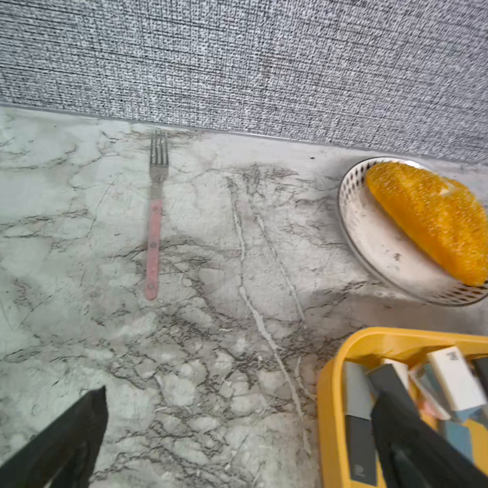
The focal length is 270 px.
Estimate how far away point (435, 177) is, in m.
0.310
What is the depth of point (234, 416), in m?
0.239
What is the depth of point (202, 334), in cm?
26.7
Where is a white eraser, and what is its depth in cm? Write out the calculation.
Position in the image: (461, 387)
Edges: (441, 385), (470, 371)
Apparent span = sqrt((470 - 441)^2 + (385 - 371)^2) = 32 px
Real span ≈ 2.8 cm
Depth = focal length * real span / apparent span = 270 * 2.8 / 32 = 23.6 cm
